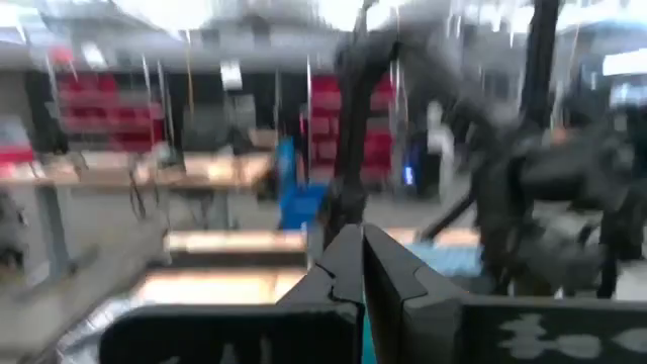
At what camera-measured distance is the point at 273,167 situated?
2.239 meters

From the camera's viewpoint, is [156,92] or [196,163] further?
[156,92]

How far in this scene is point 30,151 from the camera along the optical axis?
6.897ft

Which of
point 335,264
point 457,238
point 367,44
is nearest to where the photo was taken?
point 335,264

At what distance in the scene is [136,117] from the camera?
404.9 cm

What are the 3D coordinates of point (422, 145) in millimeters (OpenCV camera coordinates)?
(1212, -502, 4141)

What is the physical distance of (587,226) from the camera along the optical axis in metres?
0.312

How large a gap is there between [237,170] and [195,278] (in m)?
1.464

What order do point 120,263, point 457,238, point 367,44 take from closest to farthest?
1. point 367,44
2. point 457,238
3. point 120,263

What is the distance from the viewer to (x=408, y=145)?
4178mm

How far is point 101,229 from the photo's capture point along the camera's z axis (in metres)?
3.075

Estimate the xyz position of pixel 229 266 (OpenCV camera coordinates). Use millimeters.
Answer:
(-186, 158, 632)

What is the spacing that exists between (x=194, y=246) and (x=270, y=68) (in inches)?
142.17

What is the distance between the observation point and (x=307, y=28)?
152.67 inches

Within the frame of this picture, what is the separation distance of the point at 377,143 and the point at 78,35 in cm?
386.3

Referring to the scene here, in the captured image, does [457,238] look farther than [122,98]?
No

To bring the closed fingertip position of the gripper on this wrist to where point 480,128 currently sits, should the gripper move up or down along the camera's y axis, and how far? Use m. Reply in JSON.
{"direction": "up", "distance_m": 0.080}

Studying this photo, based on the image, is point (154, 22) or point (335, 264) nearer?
point (335, 264)

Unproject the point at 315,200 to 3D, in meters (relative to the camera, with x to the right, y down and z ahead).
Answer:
(-0.065, 0.100, 2.073)

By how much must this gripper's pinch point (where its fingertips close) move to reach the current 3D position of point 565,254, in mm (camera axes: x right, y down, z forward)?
(218, 47, 200)

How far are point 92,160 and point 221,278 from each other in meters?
2.151

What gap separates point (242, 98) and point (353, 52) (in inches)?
148.04

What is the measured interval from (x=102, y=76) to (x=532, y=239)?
4921 millimetres

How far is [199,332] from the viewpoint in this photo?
1.42 inches

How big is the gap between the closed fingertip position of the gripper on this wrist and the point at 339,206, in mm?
494

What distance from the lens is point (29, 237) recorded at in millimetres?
2712

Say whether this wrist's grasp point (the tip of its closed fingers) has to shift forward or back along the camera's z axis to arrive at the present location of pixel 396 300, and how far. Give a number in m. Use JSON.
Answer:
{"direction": "back", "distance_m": 0.044}
